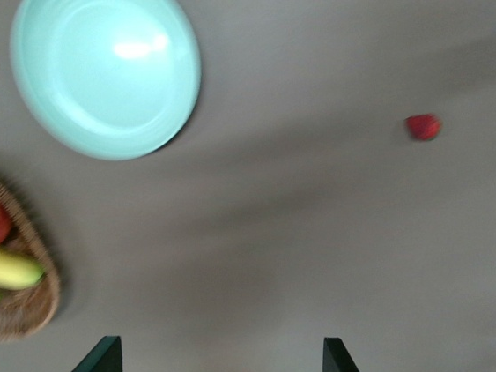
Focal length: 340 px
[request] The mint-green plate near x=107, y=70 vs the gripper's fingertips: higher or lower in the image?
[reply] In the image, the mint-green plate near x=107, y=70 appears higher than the gripper's fingertips.
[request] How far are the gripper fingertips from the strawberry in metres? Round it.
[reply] Around 0.37m, I'd say.
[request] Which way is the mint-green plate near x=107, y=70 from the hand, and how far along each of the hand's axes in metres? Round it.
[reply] 0.15m to the left, 0.21m up and 0.25m forward, relative to the hand.
